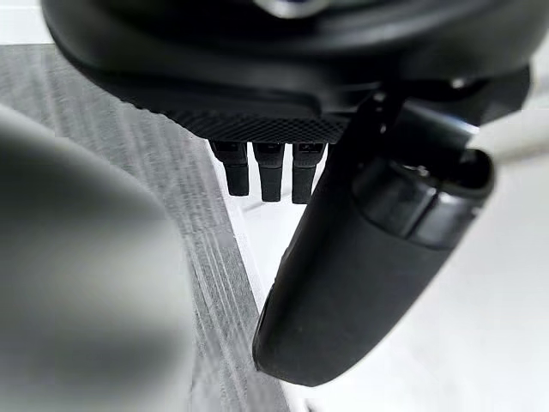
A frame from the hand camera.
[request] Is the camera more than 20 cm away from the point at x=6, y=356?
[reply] No
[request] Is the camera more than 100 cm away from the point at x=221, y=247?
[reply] No
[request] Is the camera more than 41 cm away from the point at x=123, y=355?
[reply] No
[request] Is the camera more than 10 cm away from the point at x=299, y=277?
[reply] No
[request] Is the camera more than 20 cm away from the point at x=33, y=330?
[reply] No
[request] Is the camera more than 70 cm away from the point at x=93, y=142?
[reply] No
